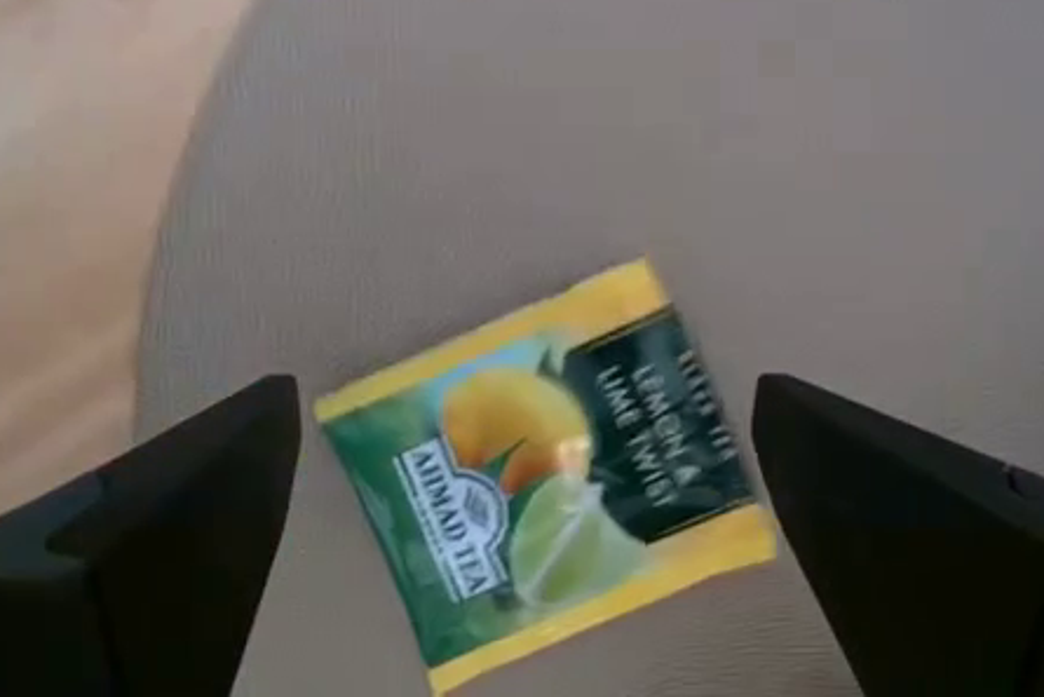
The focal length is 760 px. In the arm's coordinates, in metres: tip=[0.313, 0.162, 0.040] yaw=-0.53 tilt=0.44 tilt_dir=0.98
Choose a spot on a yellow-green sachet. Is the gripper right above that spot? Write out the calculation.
Yellow-green sachet: pixel (540, 472)
Spot straight below the gripper: (508, 395)
Gap right in the image ≈ 0.007 m
Gap up in the image ≈ -0.016 m
Image right, in the arm's axes = (cos(yaw), sin(yaw)) = (cos(-0.53), sin(-0.53)) = (0.863, -0.506)
Image up, in the arm's axes = (-sin(yaw), cos(yaw)) = (0.506, 0.863)
Move = gap right · image right + gap up · image up = 0.007 · (0.863, -0.506) + (-0.016) · (0.506, 0.863) = (-0.002, -0.017) m
Goal = tip + move = (0.313, 0.162) + (-0.002, -0.017) = (0.311, 0.145) m
Distance to move = √((-0.002)² + (-0.017)²) = 0.017 m
Lined up (within 0.02 m)? 0.017 < 0.02, so yes
